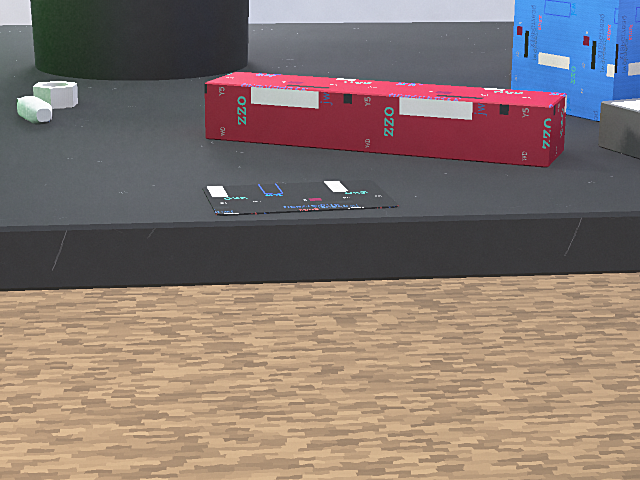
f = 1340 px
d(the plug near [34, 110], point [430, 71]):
0.341 meters
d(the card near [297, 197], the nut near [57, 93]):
0.282 meters
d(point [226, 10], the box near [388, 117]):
0.304 meters
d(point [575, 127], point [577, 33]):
0.063 meters
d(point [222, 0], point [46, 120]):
0.229 meters
